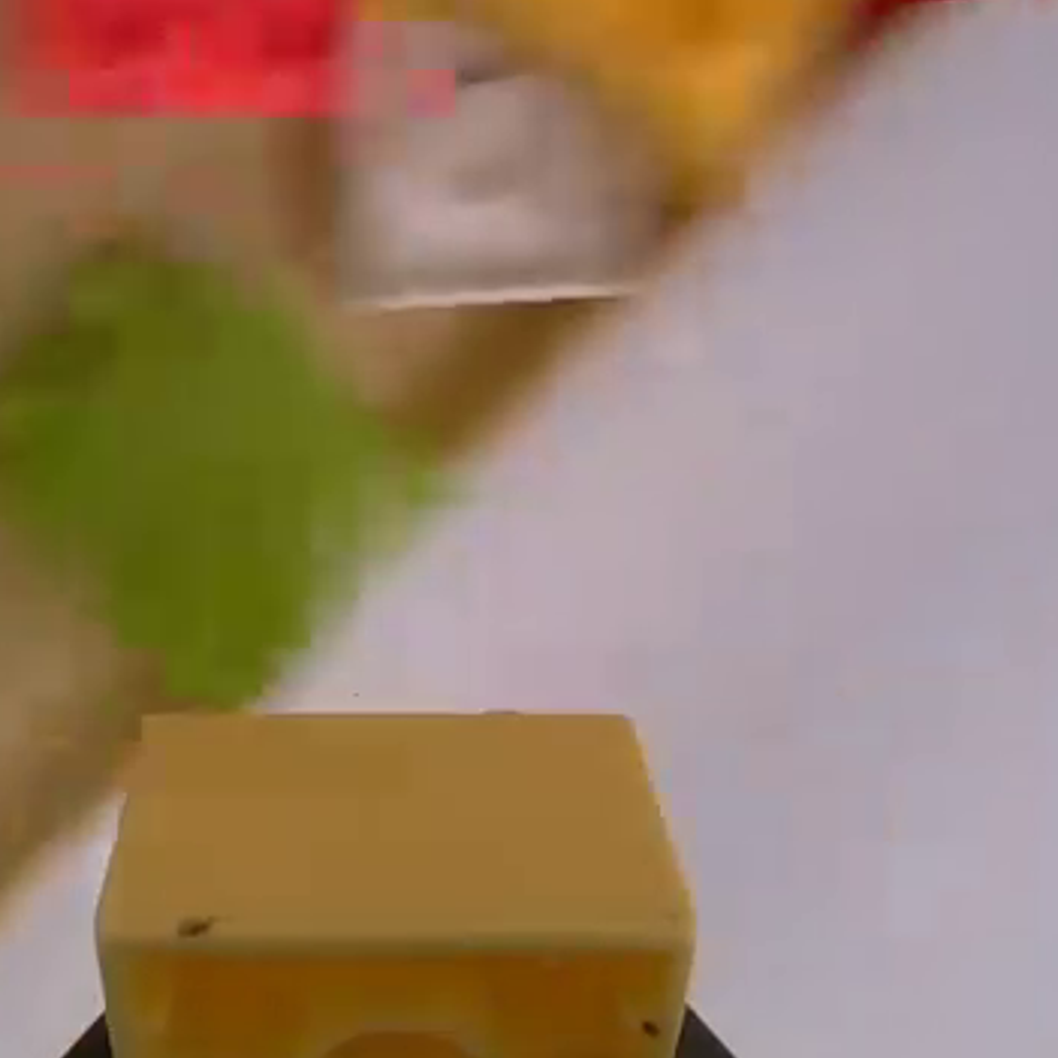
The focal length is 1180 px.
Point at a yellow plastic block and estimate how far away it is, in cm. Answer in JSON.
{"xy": [396, 938], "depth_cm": 6.7}
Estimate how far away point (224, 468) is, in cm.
11.5
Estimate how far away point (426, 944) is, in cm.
6.7
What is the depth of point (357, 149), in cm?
12.2
